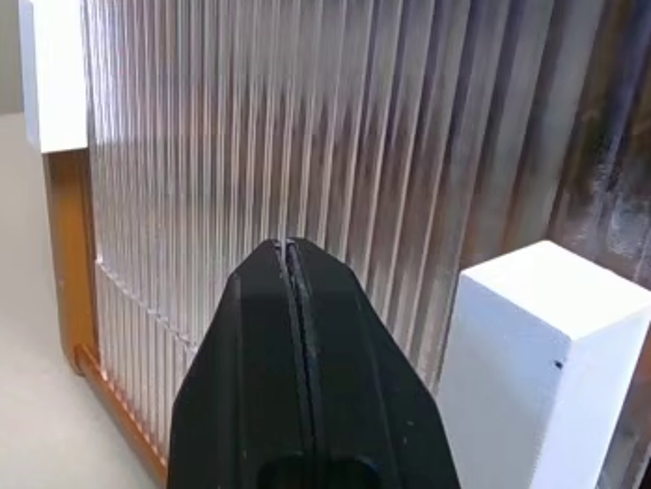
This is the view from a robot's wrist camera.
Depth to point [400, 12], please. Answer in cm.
Roughly 13.6 cm from the viewpoint.
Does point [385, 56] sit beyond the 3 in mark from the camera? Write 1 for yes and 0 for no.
1
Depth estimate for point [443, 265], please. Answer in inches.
Around 5.5 in.
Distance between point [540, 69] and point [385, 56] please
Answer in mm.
I'd say 32 mm.
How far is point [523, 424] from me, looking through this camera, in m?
Around 0.105 m.
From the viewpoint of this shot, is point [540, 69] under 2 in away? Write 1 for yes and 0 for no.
0
